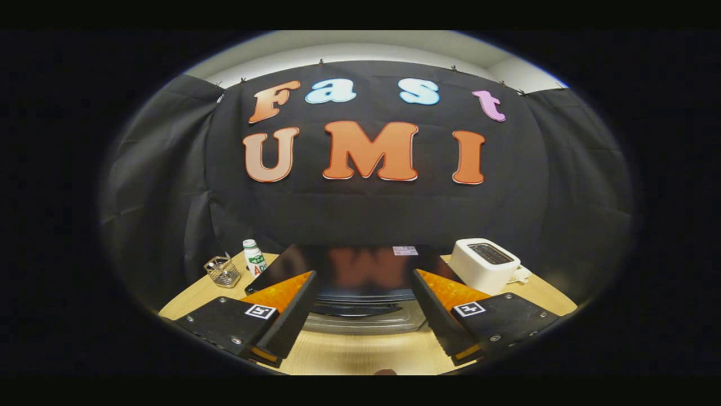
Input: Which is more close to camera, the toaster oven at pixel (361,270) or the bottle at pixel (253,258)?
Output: the toaster oven
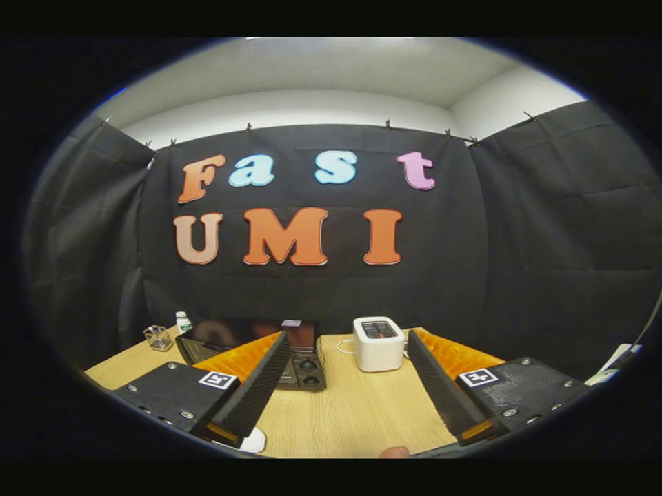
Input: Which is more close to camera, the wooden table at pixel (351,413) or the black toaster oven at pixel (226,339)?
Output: the wooden table
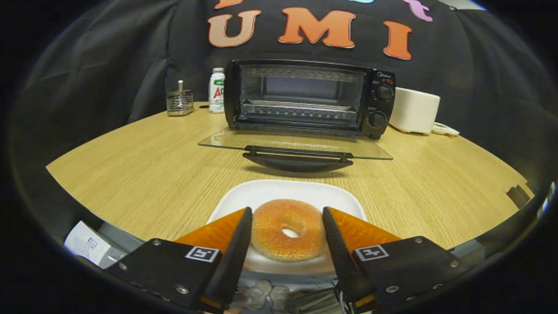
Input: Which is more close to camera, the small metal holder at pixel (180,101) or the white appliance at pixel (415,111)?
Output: the white appliance
